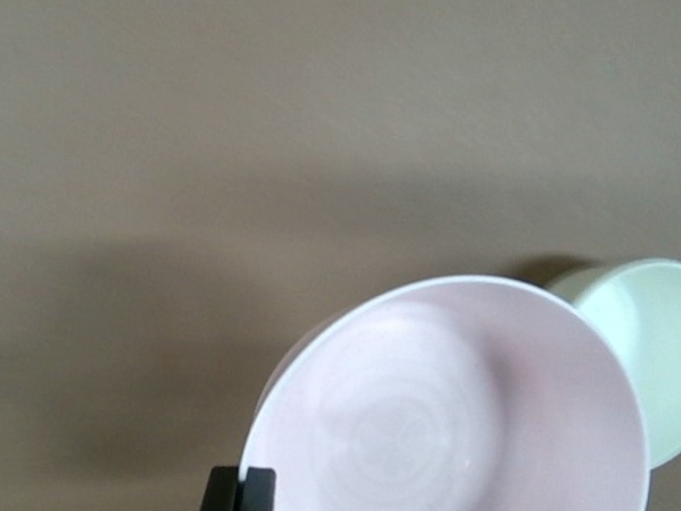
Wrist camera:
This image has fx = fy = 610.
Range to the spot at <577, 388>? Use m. Looks like 0.184 m.
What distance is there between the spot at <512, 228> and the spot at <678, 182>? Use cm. Estimated: 10.5 cm.
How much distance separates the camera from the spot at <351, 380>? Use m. It's 0.187 m away.
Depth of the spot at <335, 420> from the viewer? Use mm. 188 mm, roughly.
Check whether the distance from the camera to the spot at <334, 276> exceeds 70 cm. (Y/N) N
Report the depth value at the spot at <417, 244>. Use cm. Approximately 31.7 cm.
